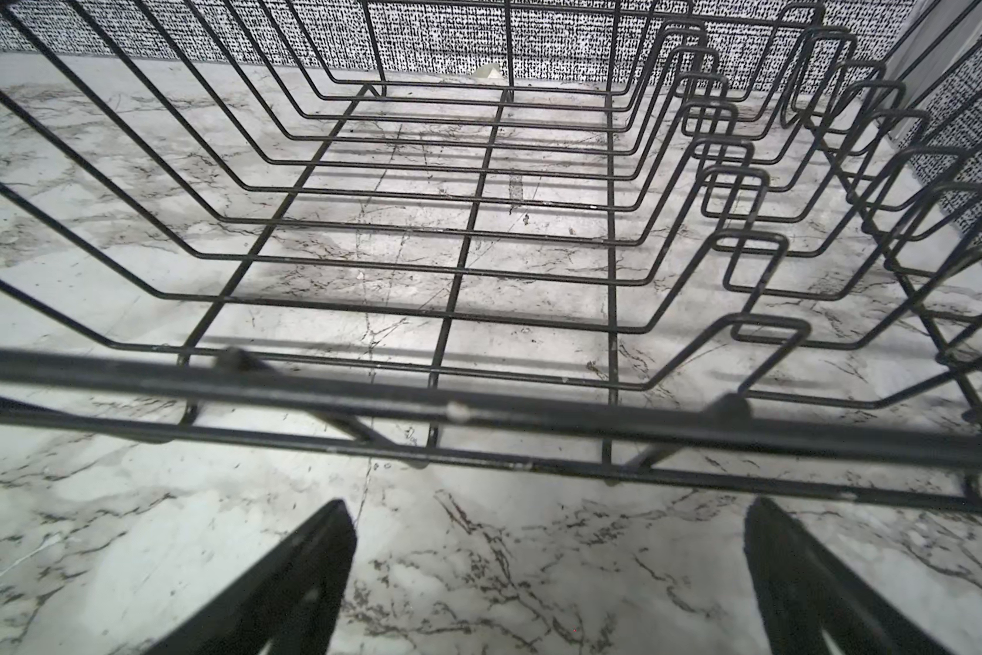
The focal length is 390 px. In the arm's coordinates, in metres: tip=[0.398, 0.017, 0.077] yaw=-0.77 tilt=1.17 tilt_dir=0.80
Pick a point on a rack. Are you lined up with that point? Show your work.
Rack: pixel (811, 223)
Going straight down, the gripper lands at: (538, 568)
Gap right in the image ≈ 0.175 m
Gap up in the image ≈ 0.174 m
Image right, in the arm's axes = (cos(yaw), sin(yaw)) = (cos(-0.77), sin(-0.77)) = (0.718, -0.696)
Image up, in the arm's axes = (-sin(yaw), cos(yaw)) = (0.696, 0.718)
Move = gap right · image right + gap up · image up = 0.175 · (0.718, -0.696) + 0.174 · (0.696, 0.718) = (0.247, 0.003) m
Target = tip + move = (0.398, 0.017) + (0.247, 0.003) = (0.645, 0.020) m
Distance to move = √(0.247² + 0.003²) = 0.247 m
Lined up (within 0.02 m)? 0.247 ≥ 0.02, so no
